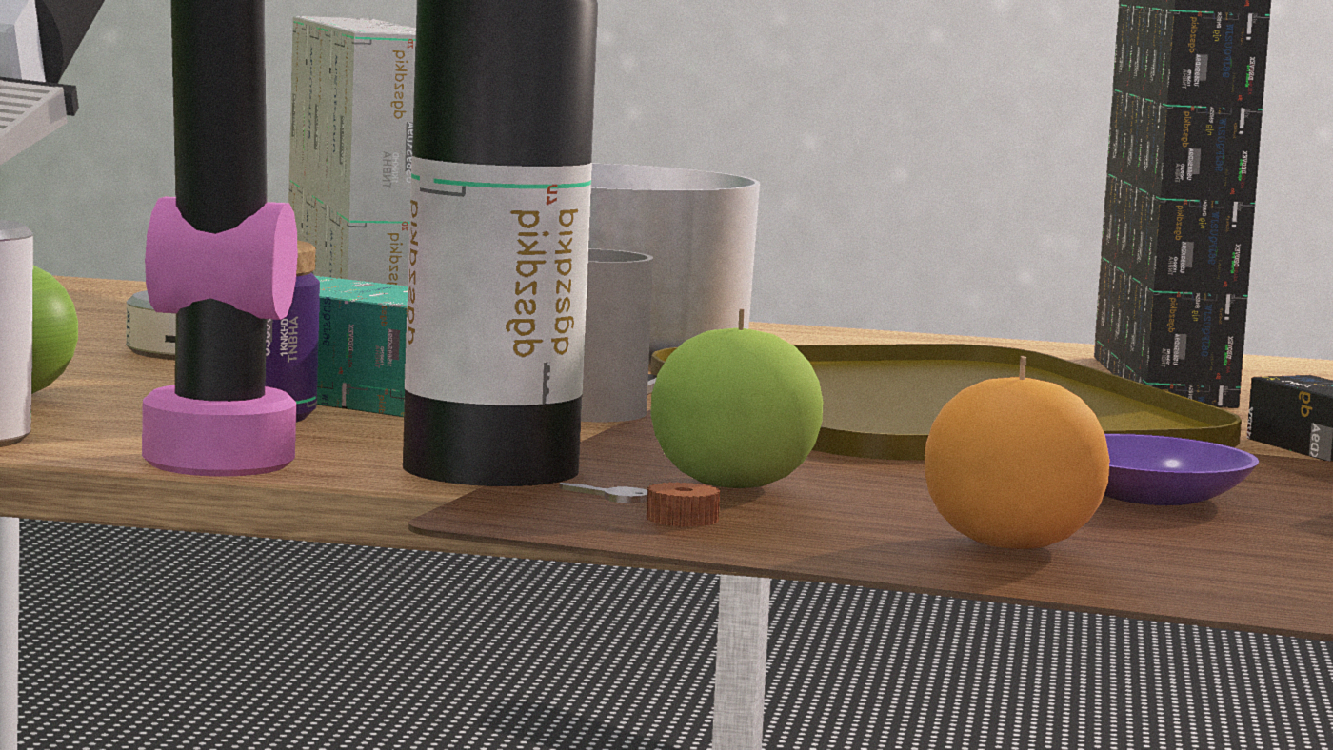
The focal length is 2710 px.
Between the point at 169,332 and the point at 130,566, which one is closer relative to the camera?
the point at 169,332

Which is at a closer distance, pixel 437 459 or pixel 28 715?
pixel 437 459

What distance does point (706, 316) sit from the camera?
1722mm

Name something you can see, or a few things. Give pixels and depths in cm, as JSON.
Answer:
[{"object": "key", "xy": [610, 493], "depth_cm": 128.5}, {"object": "bowl", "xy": [1172, 459], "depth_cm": 139.4}]

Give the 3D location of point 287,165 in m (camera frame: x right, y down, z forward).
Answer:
(-0.733, -0.406, 5.230)

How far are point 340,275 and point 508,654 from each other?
238.3 cm

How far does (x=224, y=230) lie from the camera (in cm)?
130.6

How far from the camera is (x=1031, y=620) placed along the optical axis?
4387 millimetres

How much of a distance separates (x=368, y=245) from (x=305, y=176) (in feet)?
0.656

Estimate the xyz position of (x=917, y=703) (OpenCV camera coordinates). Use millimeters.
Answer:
(358, 469, 3859)

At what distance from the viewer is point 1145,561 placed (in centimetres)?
120.7

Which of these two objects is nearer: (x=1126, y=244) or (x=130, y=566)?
(x=1126, y=244)

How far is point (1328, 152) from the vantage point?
482.1 centimetres

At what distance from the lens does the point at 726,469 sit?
1.300 m

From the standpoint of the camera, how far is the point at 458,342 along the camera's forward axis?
1.298m

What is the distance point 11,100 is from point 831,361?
0.920 meters

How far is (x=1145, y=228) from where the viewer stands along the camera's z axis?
168.8 centimetres

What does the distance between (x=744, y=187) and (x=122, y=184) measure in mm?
3752
